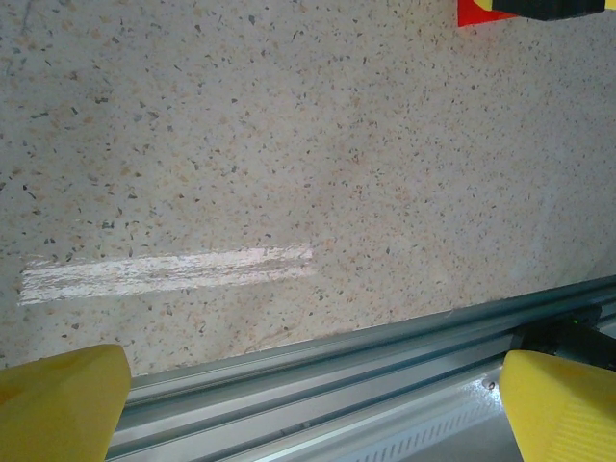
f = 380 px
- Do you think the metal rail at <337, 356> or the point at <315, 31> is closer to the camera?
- The point at <315, 31>.
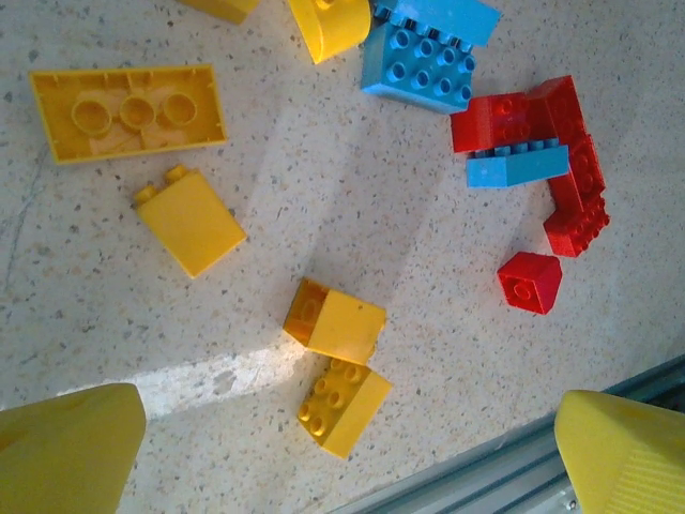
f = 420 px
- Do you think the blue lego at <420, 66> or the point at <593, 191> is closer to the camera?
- The blue lego at <420, 66>.
